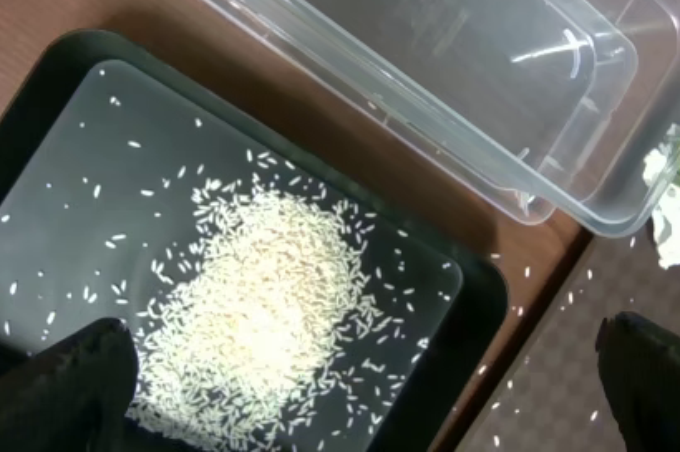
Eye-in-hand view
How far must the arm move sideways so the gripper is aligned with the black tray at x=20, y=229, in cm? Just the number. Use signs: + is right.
-17.3
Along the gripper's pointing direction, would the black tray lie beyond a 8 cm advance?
yes
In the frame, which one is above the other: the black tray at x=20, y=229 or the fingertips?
the black tray at x=20, y=229
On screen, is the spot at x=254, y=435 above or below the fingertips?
below
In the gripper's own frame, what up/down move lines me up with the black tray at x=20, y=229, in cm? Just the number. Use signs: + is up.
-8.2
